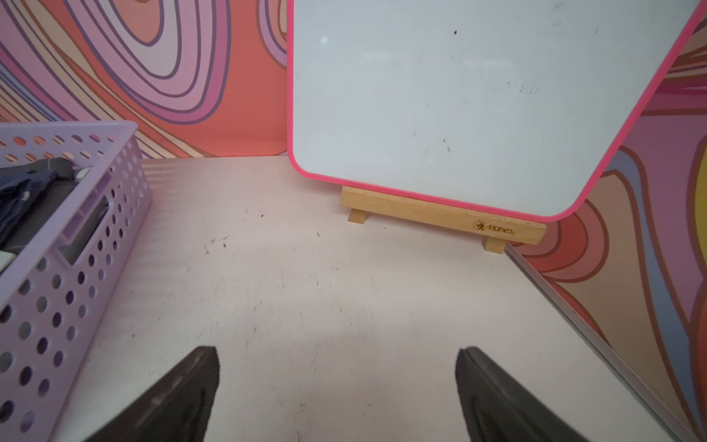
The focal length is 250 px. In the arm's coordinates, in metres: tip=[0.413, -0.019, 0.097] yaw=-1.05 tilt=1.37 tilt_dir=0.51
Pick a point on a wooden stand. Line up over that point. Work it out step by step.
Wooden stand: at (440, 216)
Spot straight below the gripper: (332, 432)
Gap right in the picture ≈ 0.101 m
Gap up in the picture ≈ 0.159 m
Picture right, in the arm's axes = (cos(yaw), sin(yaw)) = (cos(-1.05), sin(-1.05)) = (0.498, -0.867)
Picture up, in the arm's axes = (-sin(yaw), cos(yaw)) = (0.867, 0.498)
Move = gap right × picture right + gap up × picture up = 0.101 × (0.498, -0.867) + 0.159 × (0.867, 0.498) = (0.188, -0.008) m
New position = tip + move = (0.413, -0.019) + (0.188, -0.008) = (0.601, -0.027) m
Distance to move = √(0.188² + (-0.008)²) = 0.188 m
Lined up before moving (within 0.02 m)? 0.188 ≥ 0.02, so no
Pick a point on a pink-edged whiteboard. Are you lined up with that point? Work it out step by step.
Pink-edged whiteboard: at (459, 96)
Spot straight below the gripper: (332, 432)
Gap right in the picture ≈ 0.089 m
Gap up in the picture ≈ 0.177 m
Picture right, in the arm's axes = (cos(yaw), sin(yaw)) = (cos(-1.05), sin(-1.05)) = (0.498, -0.867)
Picture up, in the arm's axes = (-sin(yaw), cos(yaw)) = (0.867, 0.498)
Move = gap right × picture right + gap up × picture up = 0.089 × (0.498, -0.867) + 0.177 × (0.867, 0.498) = (0.198, 0.011) m
New position = tip + move = (0.413, -0.019) + (0.198, 0.011) = (0.611, -0.008) m
Distance to move = √(0.198² + 0.011²) = 0.198 m
Lined up (within 0.02 m)? 0.198 ≥ 0.02, so no
